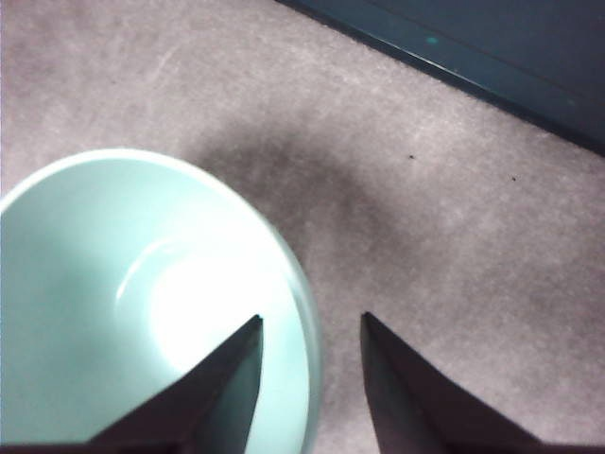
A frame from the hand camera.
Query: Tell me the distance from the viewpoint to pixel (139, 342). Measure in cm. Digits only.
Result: 17.4
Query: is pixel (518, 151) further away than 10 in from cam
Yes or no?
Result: no
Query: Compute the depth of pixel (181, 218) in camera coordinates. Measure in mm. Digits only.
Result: 158
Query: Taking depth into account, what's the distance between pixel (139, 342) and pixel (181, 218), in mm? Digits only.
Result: 57
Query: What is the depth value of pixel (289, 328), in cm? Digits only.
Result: 15.0
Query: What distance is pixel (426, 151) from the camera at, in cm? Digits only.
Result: 15.0
